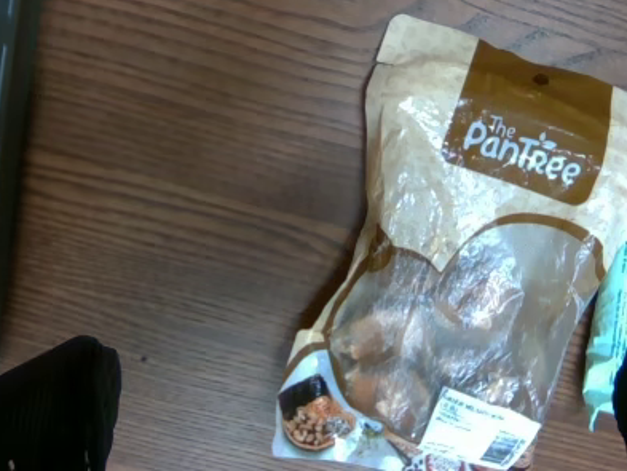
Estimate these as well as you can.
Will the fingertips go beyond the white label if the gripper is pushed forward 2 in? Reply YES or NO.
NO
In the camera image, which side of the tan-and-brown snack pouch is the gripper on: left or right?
left
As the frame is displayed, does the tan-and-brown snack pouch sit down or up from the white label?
up
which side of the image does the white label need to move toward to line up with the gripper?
left
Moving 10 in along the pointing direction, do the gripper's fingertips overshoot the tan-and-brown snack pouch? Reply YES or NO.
YES
